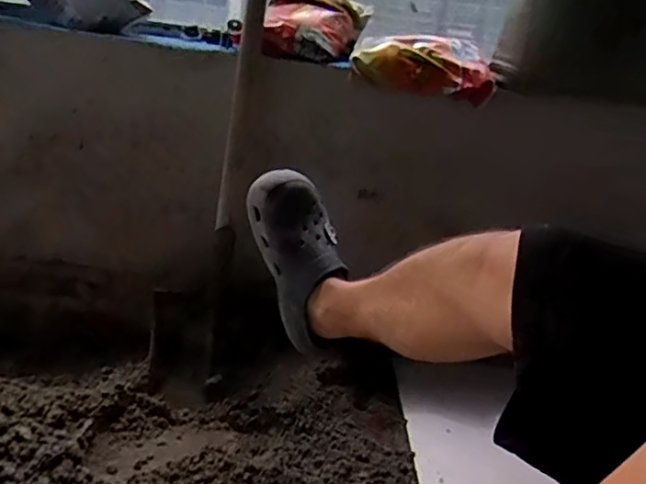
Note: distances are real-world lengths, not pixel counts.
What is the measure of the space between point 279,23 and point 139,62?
249mm

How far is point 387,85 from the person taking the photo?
102.7 centimetres

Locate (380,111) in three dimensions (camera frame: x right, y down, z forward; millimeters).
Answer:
(104, -234, 1059)

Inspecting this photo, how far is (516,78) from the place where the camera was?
3.339 ft

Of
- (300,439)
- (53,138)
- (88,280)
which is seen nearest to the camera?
(300,439)

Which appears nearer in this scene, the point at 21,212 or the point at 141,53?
the point at 141,53

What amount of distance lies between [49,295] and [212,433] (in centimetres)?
47.1

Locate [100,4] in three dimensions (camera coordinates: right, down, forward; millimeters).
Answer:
(-381, -410, 1023)

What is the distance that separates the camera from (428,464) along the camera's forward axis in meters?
0.957

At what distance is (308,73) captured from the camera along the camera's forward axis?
1027mm

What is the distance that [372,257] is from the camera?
117.5 cm

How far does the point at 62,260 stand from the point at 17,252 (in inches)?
3.69

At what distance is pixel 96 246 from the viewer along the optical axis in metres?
1.220

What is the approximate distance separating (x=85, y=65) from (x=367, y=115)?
49.1 cm

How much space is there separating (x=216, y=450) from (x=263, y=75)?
0.609 metres

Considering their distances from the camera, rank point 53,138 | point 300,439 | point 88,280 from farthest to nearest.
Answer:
1. point 88,280
2. point 53,138
3. point 300,439

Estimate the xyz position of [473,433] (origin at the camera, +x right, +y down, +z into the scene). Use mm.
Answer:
(263, 331, 1052)

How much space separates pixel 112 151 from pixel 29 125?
14.6 centimetres

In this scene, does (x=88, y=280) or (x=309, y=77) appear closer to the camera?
(x=309, y=77)

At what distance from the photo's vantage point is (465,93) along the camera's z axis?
1031 millimetres

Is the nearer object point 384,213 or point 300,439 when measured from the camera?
point 300,439

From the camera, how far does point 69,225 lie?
1194mm

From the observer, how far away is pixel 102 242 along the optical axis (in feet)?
3.992
